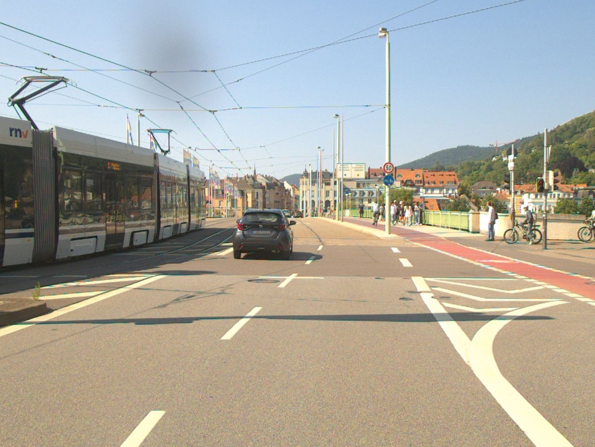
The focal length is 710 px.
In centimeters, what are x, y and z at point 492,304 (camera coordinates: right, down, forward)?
(325, 129, 1182)

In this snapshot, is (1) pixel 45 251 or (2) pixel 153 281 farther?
(1) pixel 45 251

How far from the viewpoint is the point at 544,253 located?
1045 inches

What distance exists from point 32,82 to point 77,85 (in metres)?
1.55

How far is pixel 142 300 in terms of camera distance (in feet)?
38.7

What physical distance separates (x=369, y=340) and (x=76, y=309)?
192 inches

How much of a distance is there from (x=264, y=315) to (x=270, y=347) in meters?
2.42

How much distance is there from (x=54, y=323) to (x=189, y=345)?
2.51 metres

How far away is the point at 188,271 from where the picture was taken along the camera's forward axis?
55.9 feet

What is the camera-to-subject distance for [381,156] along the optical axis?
38694 mm

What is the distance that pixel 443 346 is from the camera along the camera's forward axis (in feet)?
26.9

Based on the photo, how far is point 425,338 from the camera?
8.58 metres

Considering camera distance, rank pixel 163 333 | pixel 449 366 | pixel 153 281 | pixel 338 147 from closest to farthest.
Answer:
pixel 449 366 → pixel 163 333 → pixel 153 281 → pixel 338 147

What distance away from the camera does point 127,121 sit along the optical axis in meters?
68.4

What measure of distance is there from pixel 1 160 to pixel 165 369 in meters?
12.0

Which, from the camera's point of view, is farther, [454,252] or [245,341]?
[454,252]

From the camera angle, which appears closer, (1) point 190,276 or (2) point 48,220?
(1) point 190,276

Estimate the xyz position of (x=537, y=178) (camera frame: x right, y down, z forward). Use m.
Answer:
(10.09, -1.81, 29.72)

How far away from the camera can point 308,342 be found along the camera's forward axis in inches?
329

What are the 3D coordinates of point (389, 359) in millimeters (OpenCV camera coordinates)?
(947, 1331, 7312)

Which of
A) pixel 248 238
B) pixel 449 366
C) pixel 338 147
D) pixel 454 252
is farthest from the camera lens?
pixel 338 147

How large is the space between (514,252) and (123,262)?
1479 cm

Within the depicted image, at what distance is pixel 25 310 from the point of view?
996 centimetres
